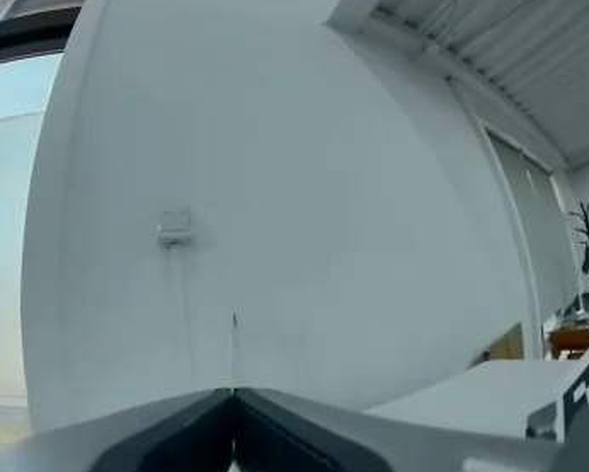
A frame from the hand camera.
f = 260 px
Q1. How far away from the viewer does pixel (331, 46) sit? Use centimeters.
A1. about 113.1cm

Q2. Now determine: pixel (130, 212) or pixel (416, 225), which is farther from the camera?
A2. pixel (416, 225)

Q3. farther from camera: pixel (271, 205) or pixel (120, 186)?
A3. pixel (271, 205)

